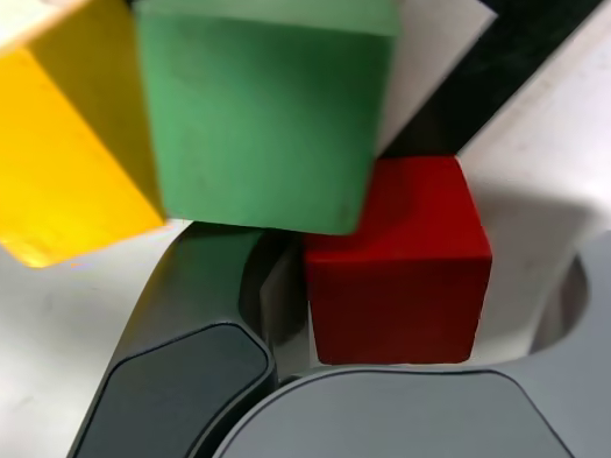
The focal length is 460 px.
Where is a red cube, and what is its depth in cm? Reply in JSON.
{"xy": [397, 261], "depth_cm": 9.4}
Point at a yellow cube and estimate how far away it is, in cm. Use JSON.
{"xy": [32, 140], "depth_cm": 7.9}
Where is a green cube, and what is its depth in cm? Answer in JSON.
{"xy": [258, 94], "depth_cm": 7.2}
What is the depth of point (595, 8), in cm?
9.4
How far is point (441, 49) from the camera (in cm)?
10.2
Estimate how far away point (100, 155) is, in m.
0.08
